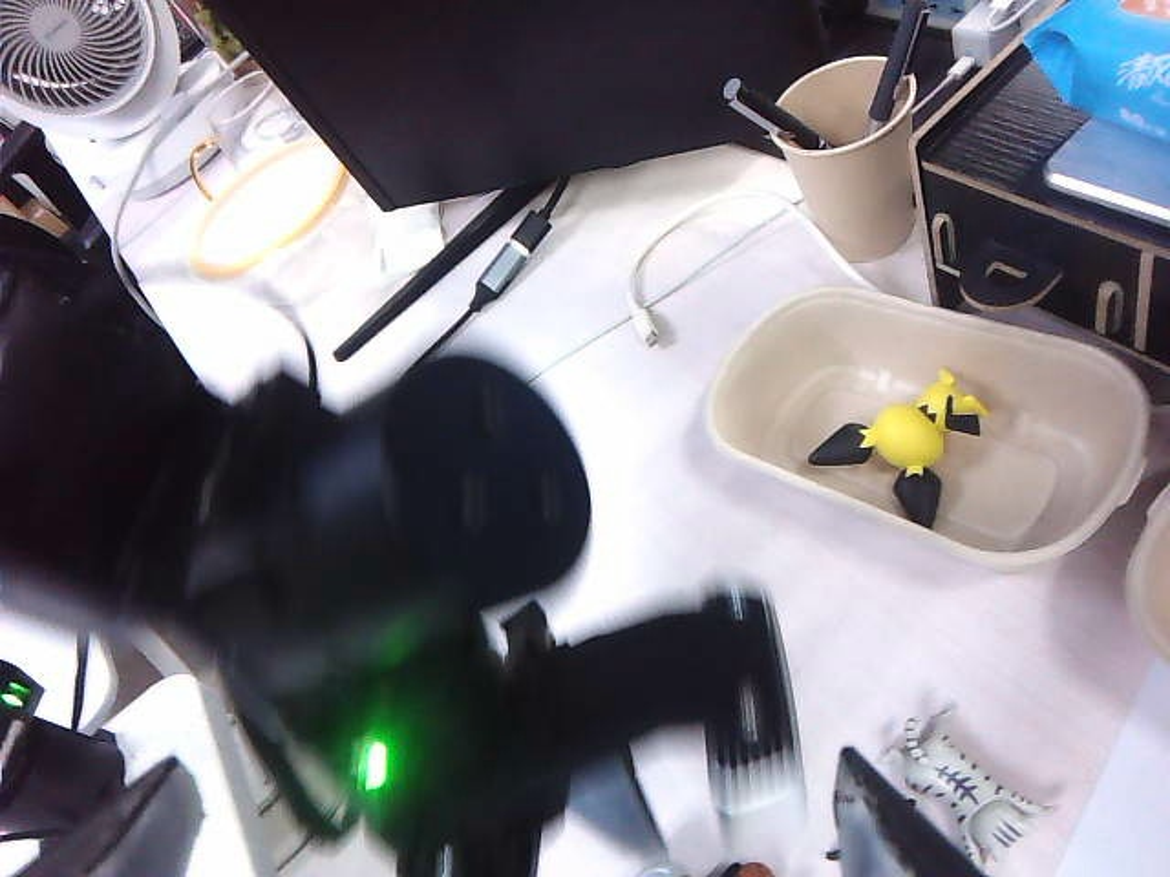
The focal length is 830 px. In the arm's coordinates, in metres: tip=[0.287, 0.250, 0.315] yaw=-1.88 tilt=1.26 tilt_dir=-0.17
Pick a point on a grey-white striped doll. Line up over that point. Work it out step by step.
Grey-white striped doll: at (953, 779)
Going straight down, the gripper lands: below the image
Error right in the image ≈ 0.042 m
Error up in the image ≈ 0.071 m
Image right, in the arm's axes = (cos(yaw), sin(yaw)) = (cos(-1.88), sin(-1.88)) = (-0.304, -0.953)
Image up, in the arm's axes = (-sin(yaw), cos(yaw)) = (0.953, -0.304)
Move = error right × image right + error up × image up = 0.042 × (-0.304, -0.953) + 0.071 × (0.953, -0.304) = (0.055, -0.062) m
Goal = tip + move = (0.287, 0.250) + (0.055, -0.062) = (0.342, 0.188) m
Length of the move = √(0.055² + (-0.062)²) = 0.083 m
Lined up already (within 0.02 m)? 0.083 ≥ 0.02, so no
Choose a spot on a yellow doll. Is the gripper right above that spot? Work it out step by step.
Yellow doll: at (905, 439)
Going straight down, the gripper lands: below the image
Error right in the image ≈ 0.058 m
Error up in the image ≈ 0.220 m
Image right, in the arm's axes = (cos(yaw), sin(yaw)) = (cos(-1.88), sin(-1.88)) = (-0.304, -0.953)
Image up, in the arm's axes = (-sin(yaw), cos(yaw)) = (0.953, -0.304)
Move = error right × image right + error up × image up = 0.058 × (-0.304, -0.953) + 0.220 × (0.953, -0.304) = (0.192, -0.122) m
Goal = tip + move = (0.287, 0.250) + (0.192, -0.122) = (0.479, 0.128) m
Length of the move = √(0.192² + (-0.122)²) = 0.227 m
Lined up (within 0.02 m)? 0.227 ≥ 0.02, so no
